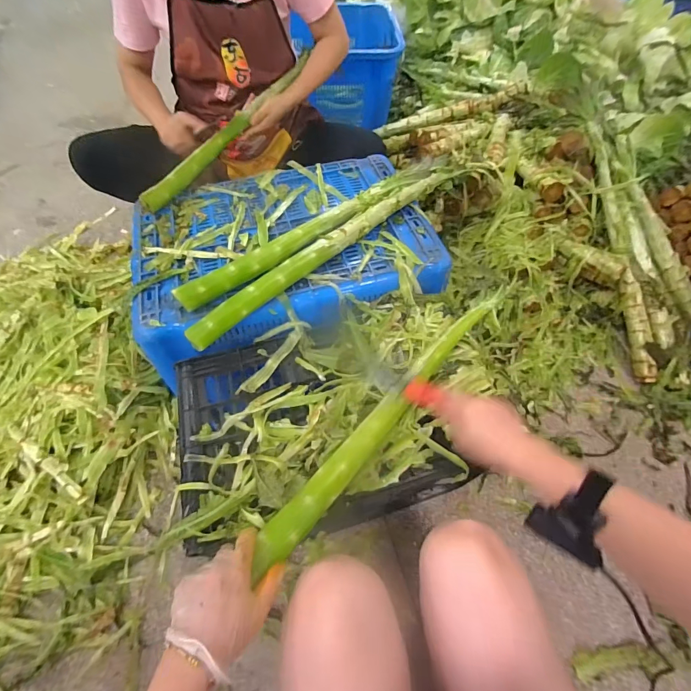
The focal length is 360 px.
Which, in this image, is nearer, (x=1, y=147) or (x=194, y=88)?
(x=194, y=88)

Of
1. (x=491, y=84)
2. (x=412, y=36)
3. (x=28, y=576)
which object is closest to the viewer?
(x=28, y=576)

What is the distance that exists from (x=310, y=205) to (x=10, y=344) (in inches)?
30.18

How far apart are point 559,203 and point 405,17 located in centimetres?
125.1

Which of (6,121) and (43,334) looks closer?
(43,334)

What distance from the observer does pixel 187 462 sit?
51.1 centimetres

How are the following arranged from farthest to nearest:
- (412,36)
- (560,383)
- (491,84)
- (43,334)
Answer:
(412,36)
(491,84)
(560,383)
(43,334)

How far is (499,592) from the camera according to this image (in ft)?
1.252

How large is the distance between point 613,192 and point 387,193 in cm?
66.3

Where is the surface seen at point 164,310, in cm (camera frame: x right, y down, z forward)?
(-31.1, -6.1, 61.3)

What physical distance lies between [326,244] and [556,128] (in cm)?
104.5

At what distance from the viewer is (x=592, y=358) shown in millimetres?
978

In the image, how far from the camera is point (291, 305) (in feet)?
2.076

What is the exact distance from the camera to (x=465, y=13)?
1.450 meters

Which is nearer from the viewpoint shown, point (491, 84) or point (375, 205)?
point (375, 205)

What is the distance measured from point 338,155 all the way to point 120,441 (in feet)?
2.831

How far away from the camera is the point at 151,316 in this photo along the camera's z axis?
0.601m

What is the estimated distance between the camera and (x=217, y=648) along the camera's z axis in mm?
335

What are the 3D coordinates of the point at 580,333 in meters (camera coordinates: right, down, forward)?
(0.644, -0.035, 1.000)

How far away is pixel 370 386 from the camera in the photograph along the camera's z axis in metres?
0.569

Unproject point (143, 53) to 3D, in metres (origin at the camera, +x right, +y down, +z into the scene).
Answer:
(-0.483, -0.699, 0.836)

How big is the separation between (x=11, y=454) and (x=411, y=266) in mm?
893

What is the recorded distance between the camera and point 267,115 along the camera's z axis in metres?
0.830
